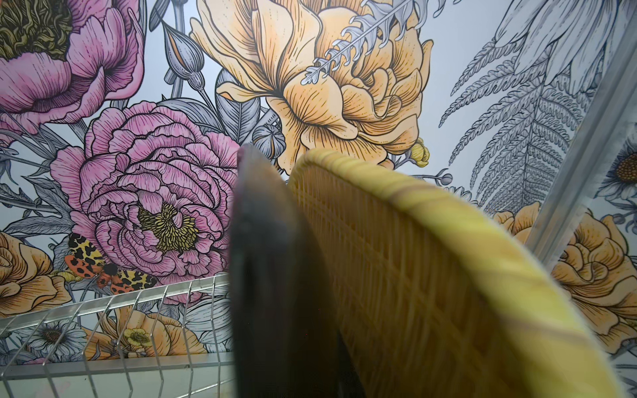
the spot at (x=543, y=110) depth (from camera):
14.2 inches
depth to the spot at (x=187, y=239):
15.5 inches
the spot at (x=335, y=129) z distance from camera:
13.6 inches
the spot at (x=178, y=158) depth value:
13.4 inches
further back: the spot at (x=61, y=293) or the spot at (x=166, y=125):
the spot at (x=61, y=293)
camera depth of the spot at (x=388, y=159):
14.6 inches
